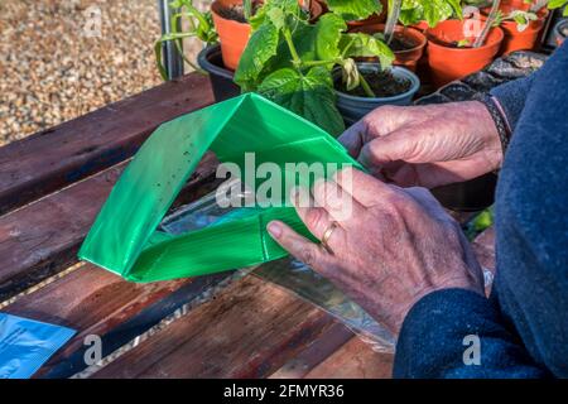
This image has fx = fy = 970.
max dimension of the plastic plant pot near (370, 104): 104 mm
width of the green plastic trap in scene: 157 mm
width (the terracotta pot near (455, 56)): 103 mm
distance from the green plastic trap near (174, 167) to the clear plastic sheet near (288, 275): 176 mm
